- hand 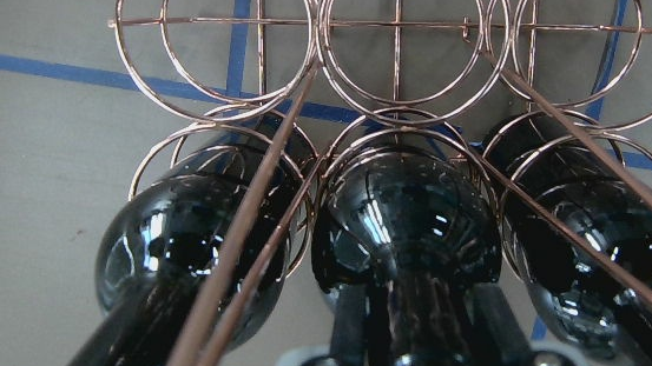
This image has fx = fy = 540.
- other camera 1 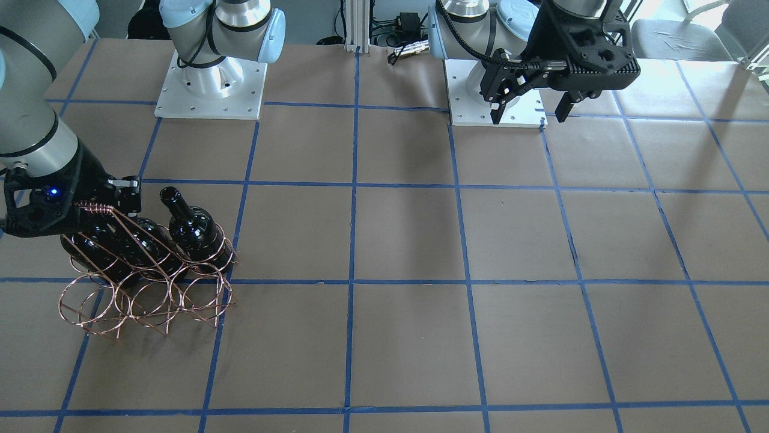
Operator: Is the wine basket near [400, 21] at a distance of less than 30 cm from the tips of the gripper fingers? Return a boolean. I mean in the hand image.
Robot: True
